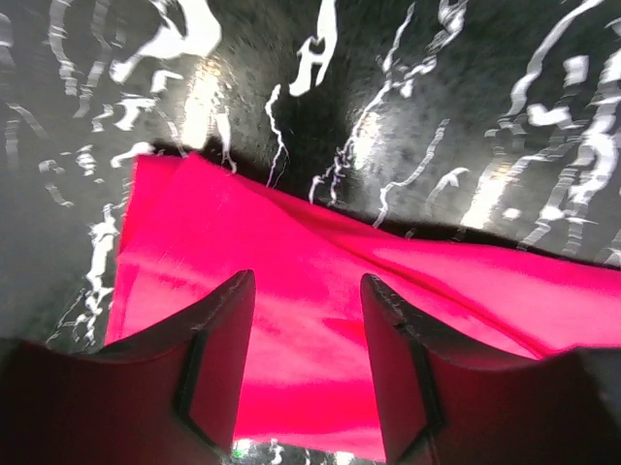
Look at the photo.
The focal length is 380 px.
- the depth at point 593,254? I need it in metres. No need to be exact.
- 0.20 metres.
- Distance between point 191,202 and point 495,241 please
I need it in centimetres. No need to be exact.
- 15 centimetres.
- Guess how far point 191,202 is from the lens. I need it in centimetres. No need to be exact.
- 16 centimetres.
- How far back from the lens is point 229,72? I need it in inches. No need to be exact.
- 6 inches.
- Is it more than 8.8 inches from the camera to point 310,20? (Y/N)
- N.
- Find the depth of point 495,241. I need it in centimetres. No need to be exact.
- 20 centimetres.
